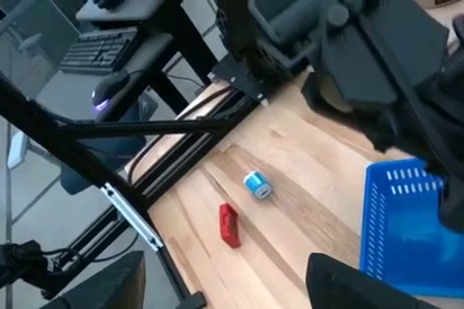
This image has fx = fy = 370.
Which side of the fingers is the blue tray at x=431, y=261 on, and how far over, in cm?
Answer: Roughly 24.8 cm right.
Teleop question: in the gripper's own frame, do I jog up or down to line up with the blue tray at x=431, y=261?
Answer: The gripper should go down.
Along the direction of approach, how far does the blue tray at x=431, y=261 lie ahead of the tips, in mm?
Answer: Approximately 251 mm.
